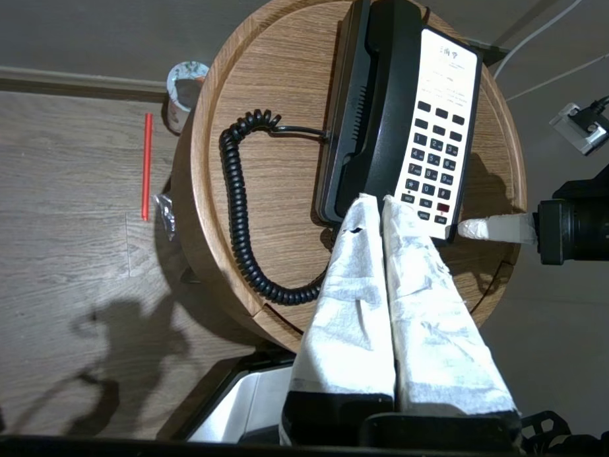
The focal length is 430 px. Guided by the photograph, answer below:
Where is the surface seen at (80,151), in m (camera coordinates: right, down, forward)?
(-0.451, -0.156, 0.906)

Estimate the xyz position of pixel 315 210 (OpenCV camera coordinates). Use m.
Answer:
(0.013, -0.018, 0.423)

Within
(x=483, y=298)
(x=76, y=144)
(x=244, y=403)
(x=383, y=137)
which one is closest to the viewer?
(x=383, y=137)

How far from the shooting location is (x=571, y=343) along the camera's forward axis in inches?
36.16

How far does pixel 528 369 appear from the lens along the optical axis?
1028 millimetres

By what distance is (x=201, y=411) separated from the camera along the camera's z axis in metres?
0.705

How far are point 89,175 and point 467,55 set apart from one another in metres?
0.769

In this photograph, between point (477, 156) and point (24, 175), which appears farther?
point (24, 175)

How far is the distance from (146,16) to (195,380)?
0.715m

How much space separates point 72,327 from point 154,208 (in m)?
0.282

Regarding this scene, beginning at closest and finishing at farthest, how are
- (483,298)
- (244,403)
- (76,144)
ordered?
(483,298) < (244,403) < (76,144)

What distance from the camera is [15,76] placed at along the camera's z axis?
82.2 centimetres

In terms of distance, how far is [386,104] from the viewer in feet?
1.216

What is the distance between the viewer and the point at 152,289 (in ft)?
3.054

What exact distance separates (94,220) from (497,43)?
0.846m

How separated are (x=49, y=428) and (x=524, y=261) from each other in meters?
1.092

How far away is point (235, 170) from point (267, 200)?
0.042m

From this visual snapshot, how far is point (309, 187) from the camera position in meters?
0.424

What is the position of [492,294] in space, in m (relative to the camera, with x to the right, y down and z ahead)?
(0.227, 0.080, 0.494)

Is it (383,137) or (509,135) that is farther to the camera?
(509,135)

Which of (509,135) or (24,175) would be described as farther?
(24,175)

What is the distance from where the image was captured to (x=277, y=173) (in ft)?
1.355

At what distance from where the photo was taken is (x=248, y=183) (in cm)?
40.1
